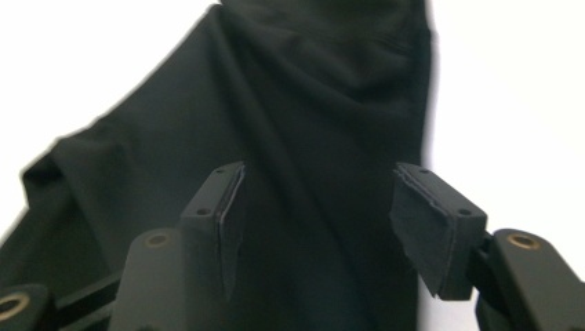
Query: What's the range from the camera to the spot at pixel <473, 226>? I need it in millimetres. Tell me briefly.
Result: It's 67 mm away.
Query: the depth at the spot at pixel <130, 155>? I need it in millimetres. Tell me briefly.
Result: 193 mm, roughly.
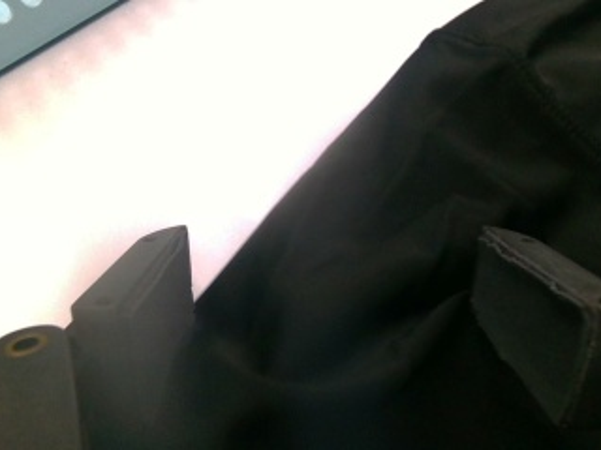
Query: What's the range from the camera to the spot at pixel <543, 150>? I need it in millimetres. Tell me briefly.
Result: It's 107 mm away.
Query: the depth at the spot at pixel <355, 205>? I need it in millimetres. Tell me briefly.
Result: 105 mm, roughly.
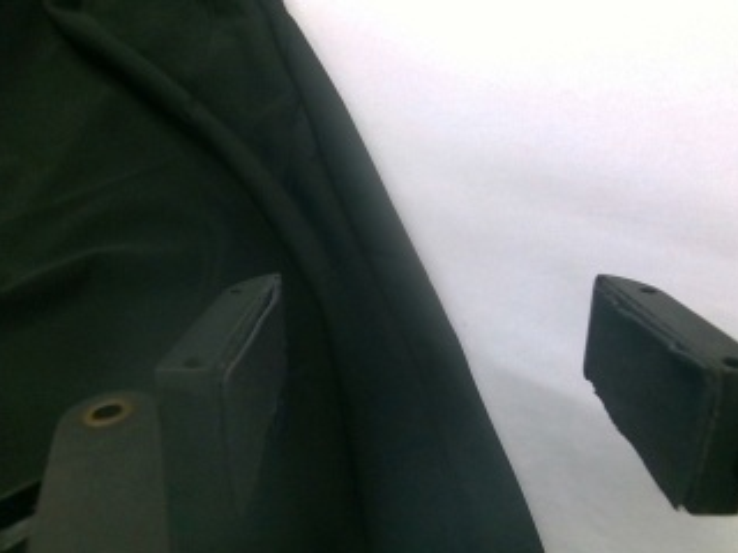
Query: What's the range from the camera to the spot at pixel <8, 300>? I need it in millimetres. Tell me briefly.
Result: It's 167 mm away.
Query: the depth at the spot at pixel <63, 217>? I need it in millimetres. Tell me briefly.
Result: 185 mm, roughly.
